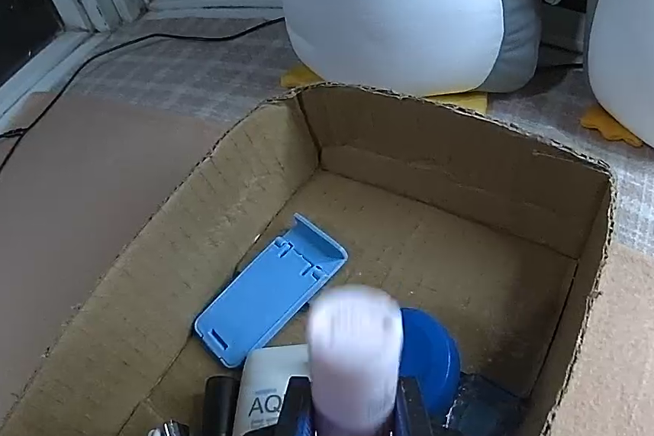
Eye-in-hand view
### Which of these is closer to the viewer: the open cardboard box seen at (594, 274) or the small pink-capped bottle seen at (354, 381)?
The small pink-capped bottle

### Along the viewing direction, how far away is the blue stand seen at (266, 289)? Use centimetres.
22.3 cm

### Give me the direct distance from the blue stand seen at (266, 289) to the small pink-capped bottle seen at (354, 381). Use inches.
5.0 in

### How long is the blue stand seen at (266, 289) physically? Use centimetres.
7.9 cm

